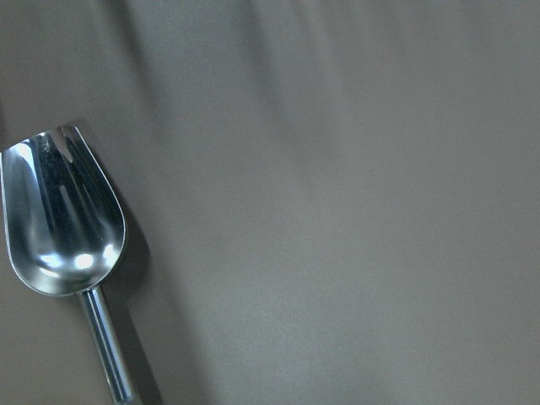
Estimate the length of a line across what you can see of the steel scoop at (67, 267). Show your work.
Physical size ~ 8.3 cm
Endpoints: (15, 272), (118, 263)
Apparent size = sqrt((118 - 15)**2 + (272 - 263)**2) = 103 px
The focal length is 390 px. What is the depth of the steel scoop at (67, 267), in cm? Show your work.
Distance = focal length * physical size / apparent size = 390 * 8.3 / 103 = 31.4 cm
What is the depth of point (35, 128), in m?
0.356
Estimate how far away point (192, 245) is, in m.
0.367
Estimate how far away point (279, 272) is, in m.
0.373
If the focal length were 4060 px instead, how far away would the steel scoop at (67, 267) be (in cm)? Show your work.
Distance = focal length * physical size / apparent size = 4060 * 8.3 / 103 = 327.2 cm
